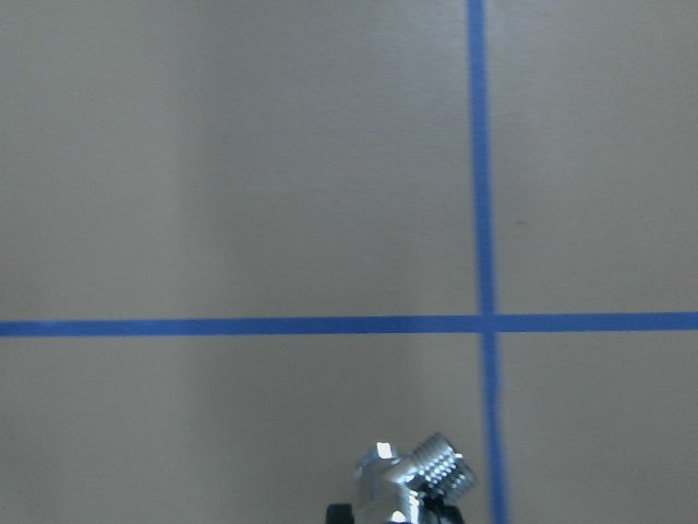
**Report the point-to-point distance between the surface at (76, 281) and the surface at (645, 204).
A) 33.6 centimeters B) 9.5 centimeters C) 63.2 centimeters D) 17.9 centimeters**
A

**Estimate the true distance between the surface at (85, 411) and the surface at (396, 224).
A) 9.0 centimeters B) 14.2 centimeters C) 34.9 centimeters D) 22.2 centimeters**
D

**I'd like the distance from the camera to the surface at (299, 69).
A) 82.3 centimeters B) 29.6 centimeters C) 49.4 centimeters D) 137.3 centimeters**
B

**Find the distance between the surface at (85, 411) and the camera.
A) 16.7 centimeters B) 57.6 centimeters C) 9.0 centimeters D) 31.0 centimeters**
D

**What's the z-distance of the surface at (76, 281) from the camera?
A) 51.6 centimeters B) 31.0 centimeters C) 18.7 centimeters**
B

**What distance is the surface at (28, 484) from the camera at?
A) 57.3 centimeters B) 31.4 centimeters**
B

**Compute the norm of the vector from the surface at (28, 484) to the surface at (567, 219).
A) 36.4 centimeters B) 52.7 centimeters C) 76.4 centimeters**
A

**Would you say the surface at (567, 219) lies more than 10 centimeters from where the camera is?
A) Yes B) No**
A

